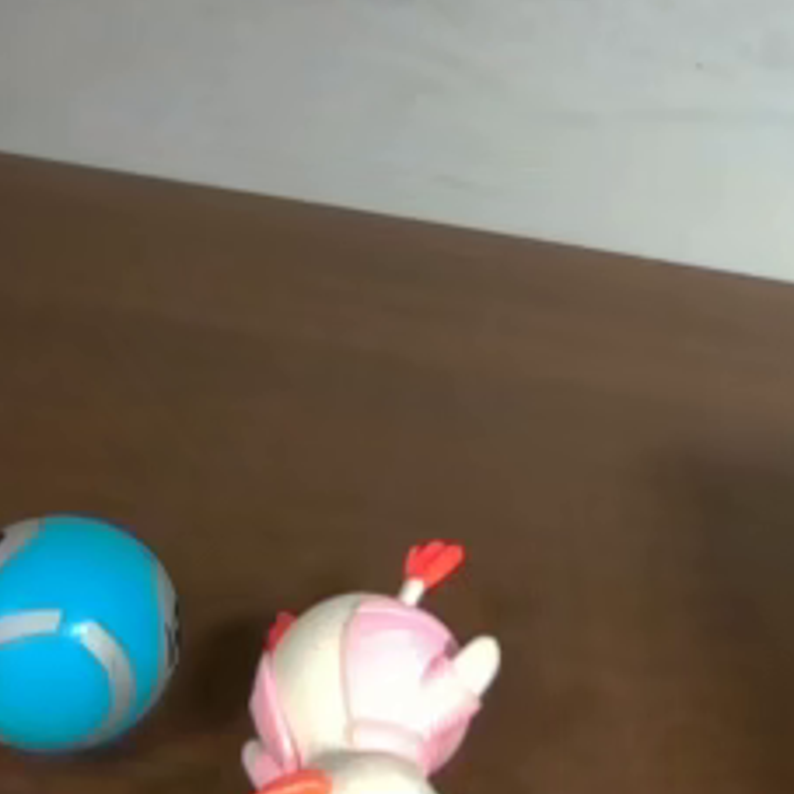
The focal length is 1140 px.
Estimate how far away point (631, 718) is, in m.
0.340
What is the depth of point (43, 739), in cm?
27.1
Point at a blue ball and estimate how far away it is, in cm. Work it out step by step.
Location: (57, 599)
Edges: (52, 515), (52, 750)
Size in pixels = 750 - 515 = 235 px
Actual size ≈ 5.6 cm
Depth = focal length × actual size / size in pixels = 1140 × 5.6 / 235 = 27.2 cm
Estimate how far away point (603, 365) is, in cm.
51.7
